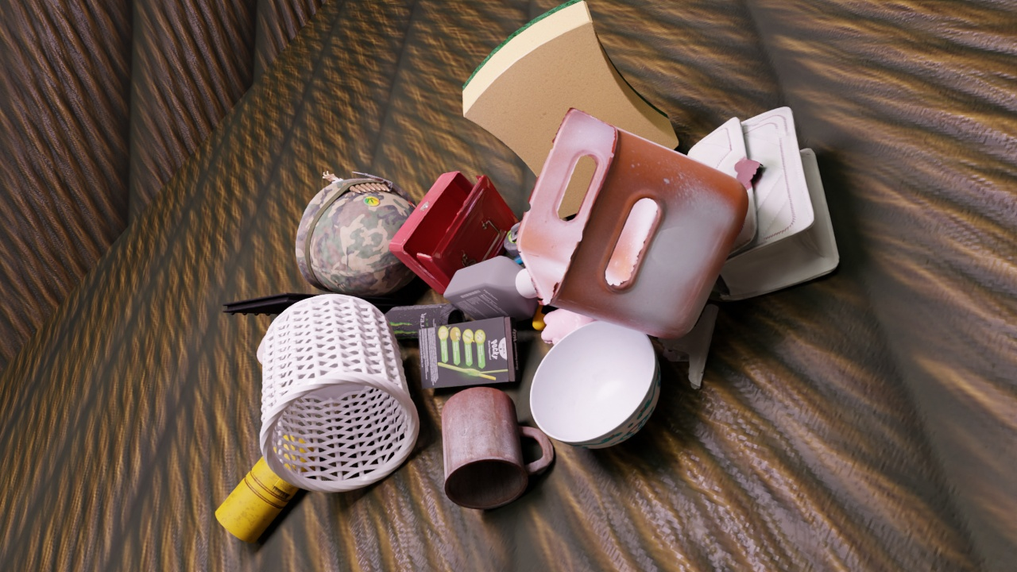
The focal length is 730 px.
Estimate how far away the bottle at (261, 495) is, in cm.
101.9
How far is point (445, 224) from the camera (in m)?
1.020
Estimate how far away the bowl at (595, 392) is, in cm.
76.3
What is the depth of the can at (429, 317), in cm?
105.5
